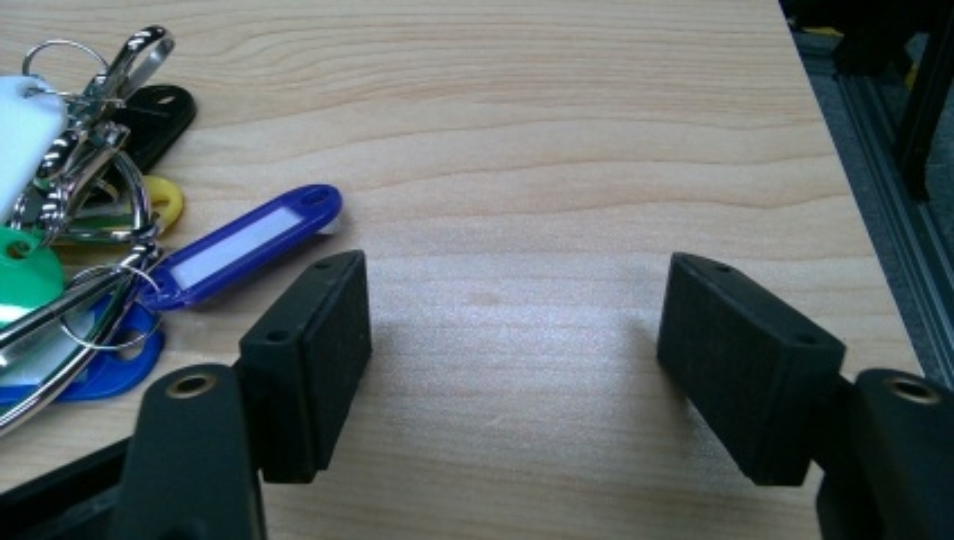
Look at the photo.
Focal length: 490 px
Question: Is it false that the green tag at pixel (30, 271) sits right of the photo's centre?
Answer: yes

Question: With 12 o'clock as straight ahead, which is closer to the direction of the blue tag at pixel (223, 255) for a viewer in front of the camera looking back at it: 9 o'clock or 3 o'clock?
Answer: 3 o'clock

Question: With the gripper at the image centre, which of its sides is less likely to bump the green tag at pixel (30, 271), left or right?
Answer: right

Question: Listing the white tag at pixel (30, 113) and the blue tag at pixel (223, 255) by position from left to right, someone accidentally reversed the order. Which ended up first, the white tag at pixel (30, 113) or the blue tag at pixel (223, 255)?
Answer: the blue tag

